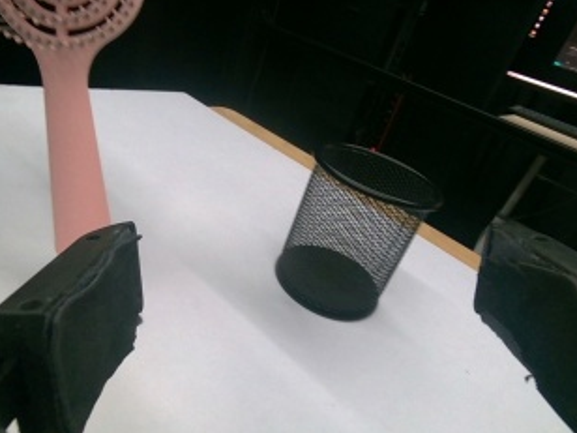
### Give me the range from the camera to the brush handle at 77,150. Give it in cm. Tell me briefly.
The camera sees the brush handle at 77,150 at a depth of 19.2 centimeters.

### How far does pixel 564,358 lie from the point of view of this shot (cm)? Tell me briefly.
Seen from the camera, pixel 564,358 lies at a depth of 7.0 centimeters.

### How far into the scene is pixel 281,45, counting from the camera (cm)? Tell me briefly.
Relative to the camera, pixel 281,45 sits at a depth of 141.8 centimeters.

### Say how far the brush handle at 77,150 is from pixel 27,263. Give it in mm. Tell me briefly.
The real-world distance between the brush handle at 77,150 and pixel 27,263 is approximately 89 millimeters.

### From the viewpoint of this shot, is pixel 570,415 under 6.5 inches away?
yes

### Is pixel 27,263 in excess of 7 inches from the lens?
yes

